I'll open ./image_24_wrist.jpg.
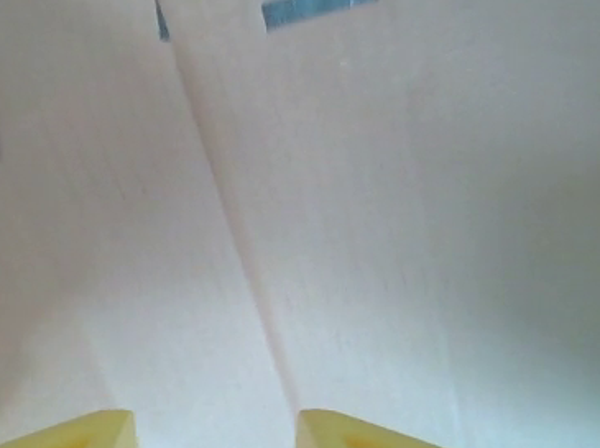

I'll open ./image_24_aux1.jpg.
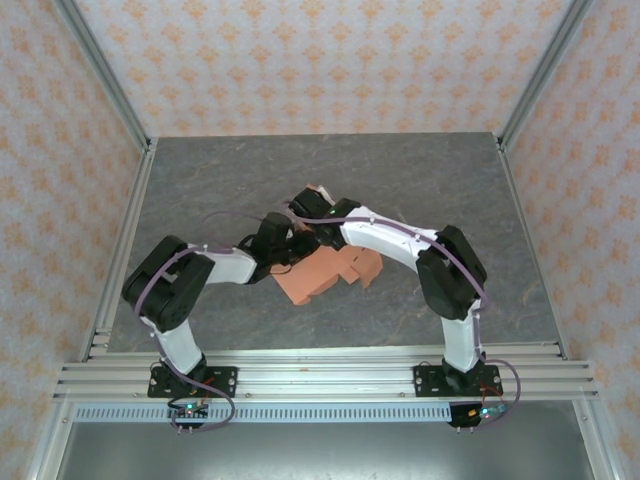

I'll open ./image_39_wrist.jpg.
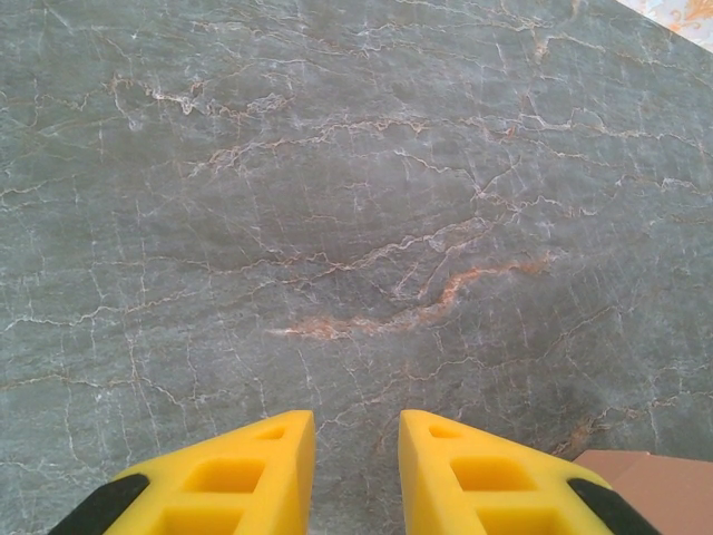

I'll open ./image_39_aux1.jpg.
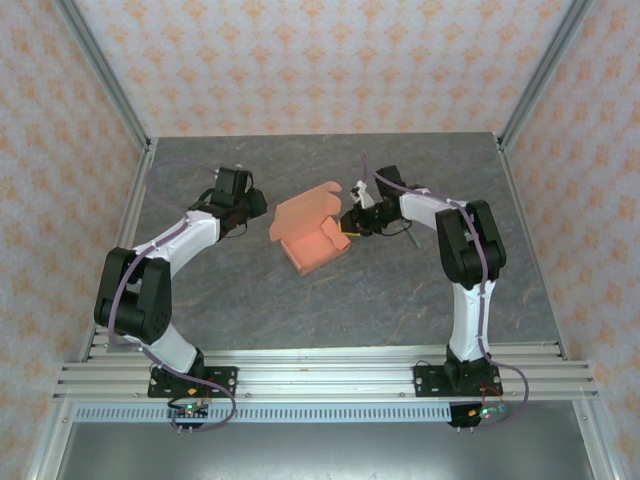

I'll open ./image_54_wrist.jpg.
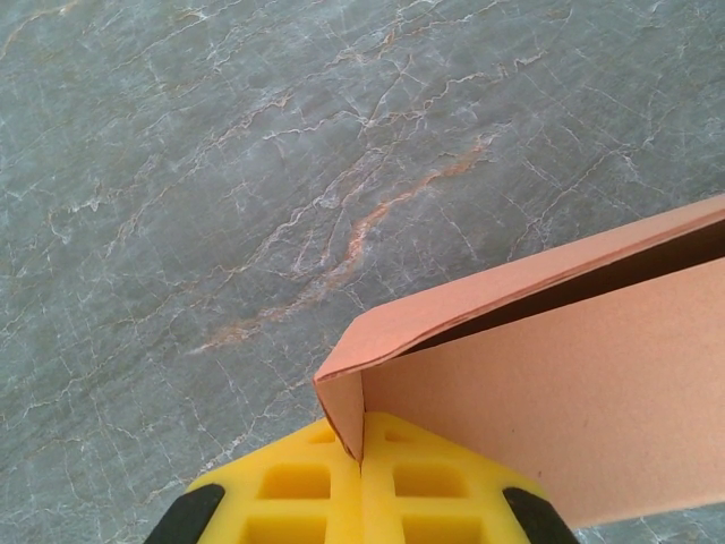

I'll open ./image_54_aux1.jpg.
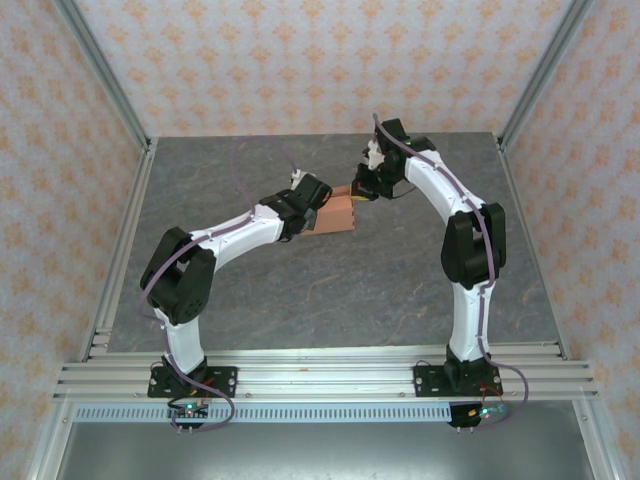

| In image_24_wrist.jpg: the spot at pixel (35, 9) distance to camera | 11 centimeters |
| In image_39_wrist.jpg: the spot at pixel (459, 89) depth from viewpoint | 27 centimeters |
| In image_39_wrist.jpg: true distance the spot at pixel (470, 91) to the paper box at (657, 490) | 23 centimeters |
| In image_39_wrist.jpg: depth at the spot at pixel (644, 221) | 31 centimeters |
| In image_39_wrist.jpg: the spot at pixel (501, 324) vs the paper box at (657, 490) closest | The paper box at (657, 490) |
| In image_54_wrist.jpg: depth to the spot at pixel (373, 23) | 25 centimeters |
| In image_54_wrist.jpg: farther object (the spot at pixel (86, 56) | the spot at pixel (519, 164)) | The spot at pixel (86, 56) |
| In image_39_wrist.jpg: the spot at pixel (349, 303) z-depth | 22 centimeters |
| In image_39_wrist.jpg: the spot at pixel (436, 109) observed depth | 26 centimeters |
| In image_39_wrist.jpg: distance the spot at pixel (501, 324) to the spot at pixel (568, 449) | 8 centimeters |
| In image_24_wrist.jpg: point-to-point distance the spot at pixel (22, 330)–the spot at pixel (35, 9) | 6 centimeters |
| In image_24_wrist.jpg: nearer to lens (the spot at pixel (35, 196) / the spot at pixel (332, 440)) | The spot at pixel (332, 440) |
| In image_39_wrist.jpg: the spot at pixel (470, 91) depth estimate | 28 centimeters |
